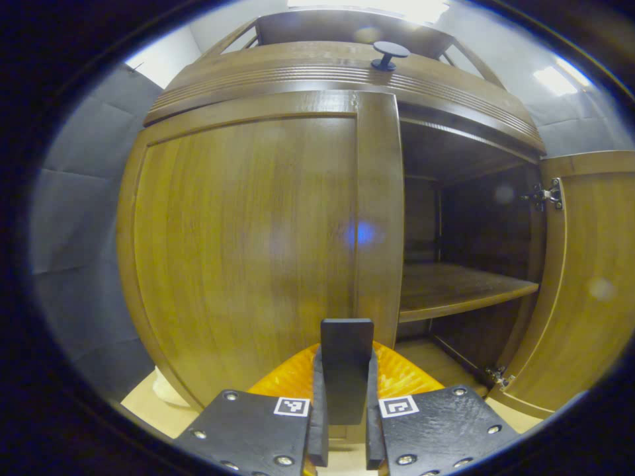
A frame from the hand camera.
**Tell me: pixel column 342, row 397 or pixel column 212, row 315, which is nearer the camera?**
pixel column 342, row 397

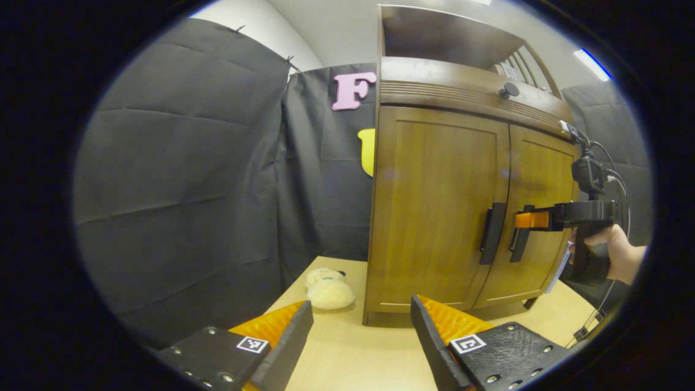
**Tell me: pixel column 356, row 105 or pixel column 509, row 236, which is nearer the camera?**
pixel column 509, row 236

